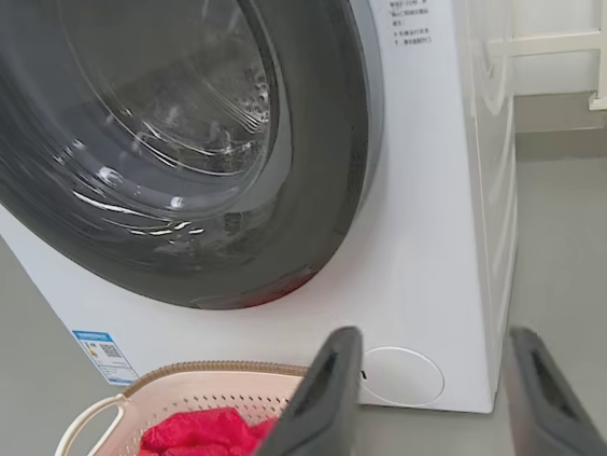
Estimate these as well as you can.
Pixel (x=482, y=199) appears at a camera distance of 469 mm.
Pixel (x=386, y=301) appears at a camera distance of 531 mm.
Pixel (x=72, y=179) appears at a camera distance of 592 mm.
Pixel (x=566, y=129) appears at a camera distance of 1045 mm.
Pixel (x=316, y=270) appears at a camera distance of 494 mm.
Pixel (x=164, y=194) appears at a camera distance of 602 mm.
